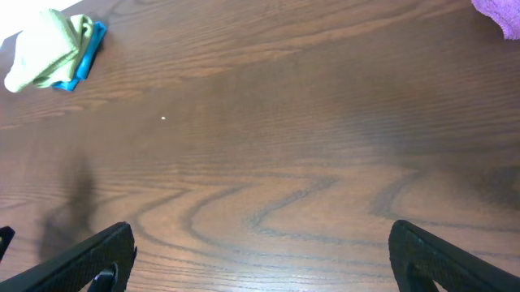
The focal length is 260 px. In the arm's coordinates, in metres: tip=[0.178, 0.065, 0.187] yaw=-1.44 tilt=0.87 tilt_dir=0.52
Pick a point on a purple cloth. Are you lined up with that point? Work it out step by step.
Purple cloth: at (508, 17)
Going straight down, the gripper lands at: (340, 242)
Offset right in the picture ≈ 0.178 m
Offset up in the picture ≈ 0.203 m
Picture right, in the arm's axes = (cos(yaw), sin(yaw)) = (cos(-1.44), sin(-1.44)) = (0.130, -0.991)
Picture up, in the arm's axes = (-sin(yaw), cos(yaw)) = (0.991, 0.130)
Move = offset right * picture right + offset up * picture up = 0.178 * (0.130, -0.991) + 0.203 * (0.991, 0.130) = (0.224, -0.150) m
Goal = tip + move = (0.178, 0.065) + (0.224, -0.150) = (0.402, -0.085) m
Distance to move = sqrt(0.224^2 + (-0.150)^2) = 0.270 m
Lined up (within 0.02 m)? 0.270 >= 0.02, so no
